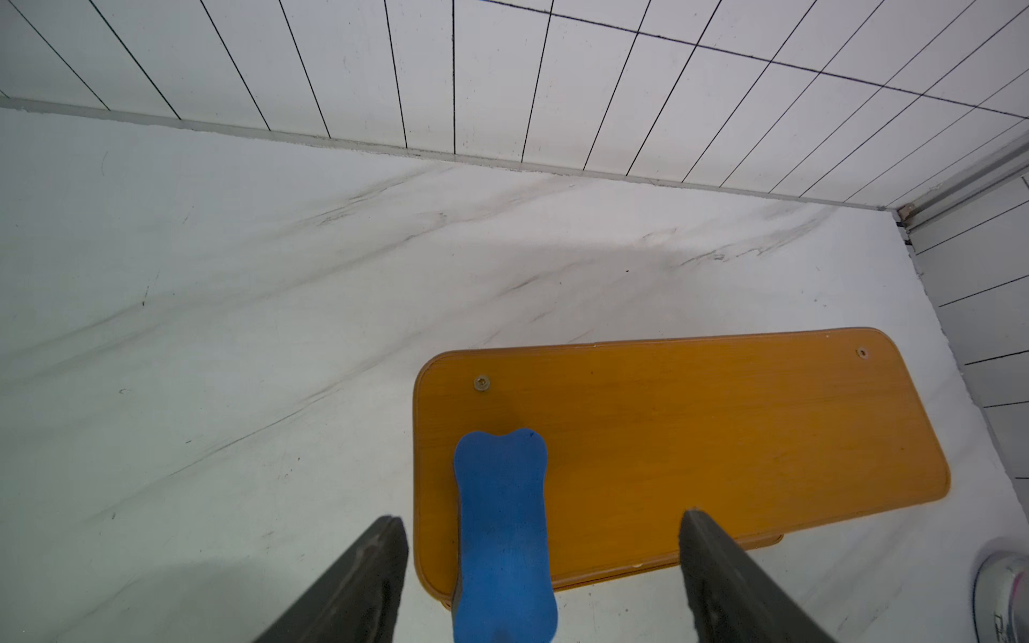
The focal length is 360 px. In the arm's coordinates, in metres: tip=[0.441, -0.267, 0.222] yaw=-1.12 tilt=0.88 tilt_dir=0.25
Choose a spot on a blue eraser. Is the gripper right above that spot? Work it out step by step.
Blue eraser: at (503, 523)
Going straight down, the gripper lands at: (506, 514)
Error right in the image ≈ -0.001 m
Error up in the image ≈ -0.003 m
Image right, in the arm's axes = (cos(yaw), sin(yaw)) = (cos(-1.12), sin(-1.12)) = (0.436, -0.900)
Image up, in the arm's axes = (-sin(yaw), cos(yaw)) = (0.900, 0.436)
Move = error right × image right + error up × image up = -0.001 × (0.436, -0.900) + (-0.003) × (0.900, 0.436) = (-0.003, 0.000) m
Goal = tip + move = (0.441, -0.267) + (-0.003, 0.000) = (0.438, -0.267) m
Distance to move = √((-0.003)² + 0.000²) = 0.003 m
Lined up (within 0.02 m)? 0.003 < 0.02, so yes
